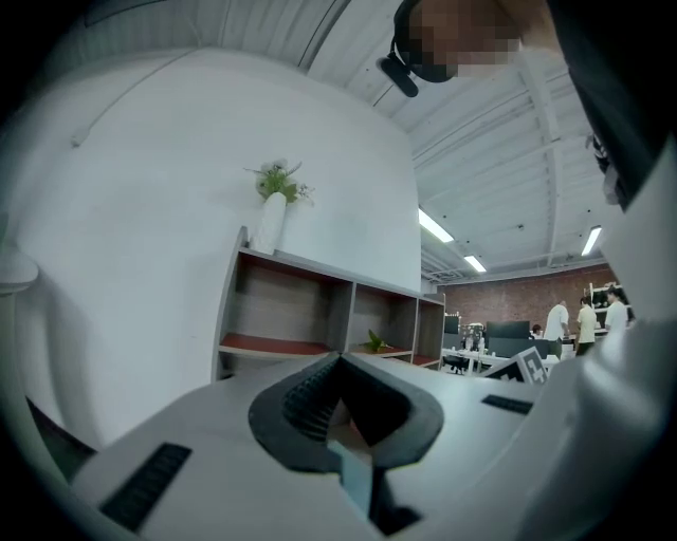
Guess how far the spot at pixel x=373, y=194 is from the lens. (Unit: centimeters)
Approx. 75.6cm.
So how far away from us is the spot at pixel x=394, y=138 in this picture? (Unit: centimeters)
Approx. 100.5cm.
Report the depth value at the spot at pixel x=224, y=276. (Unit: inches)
Approx. 16.1in.
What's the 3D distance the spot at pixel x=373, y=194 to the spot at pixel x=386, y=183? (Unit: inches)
Approx. 6.8in.
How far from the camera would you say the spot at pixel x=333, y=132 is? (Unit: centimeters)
Approx. 69.0cm.
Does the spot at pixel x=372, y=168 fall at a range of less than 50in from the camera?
Yes.
